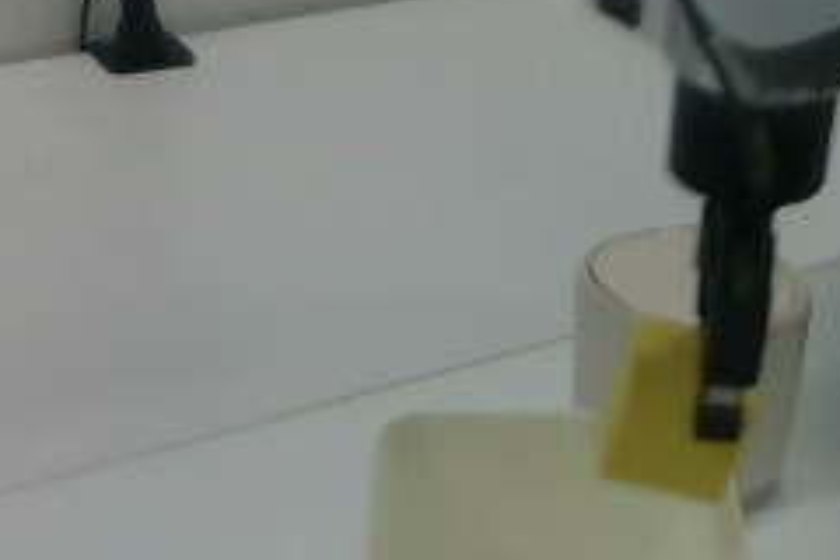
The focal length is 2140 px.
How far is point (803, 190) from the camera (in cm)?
95.2
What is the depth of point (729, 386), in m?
1.00
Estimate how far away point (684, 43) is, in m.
0.92
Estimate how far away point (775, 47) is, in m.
0.77
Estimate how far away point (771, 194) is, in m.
0.95
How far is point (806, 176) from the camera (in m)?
0.95
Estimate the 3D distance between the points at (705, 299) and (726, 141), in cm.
8.2
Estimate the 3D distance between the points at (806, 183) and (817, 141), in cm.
2.0
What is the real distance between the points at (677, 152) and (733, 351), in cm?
9.5
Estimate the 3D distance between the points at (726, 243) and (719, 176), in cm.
3.1
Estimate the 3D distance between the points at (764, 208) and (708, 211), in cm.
5.6
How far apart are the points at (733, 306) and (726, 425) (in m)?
0.08
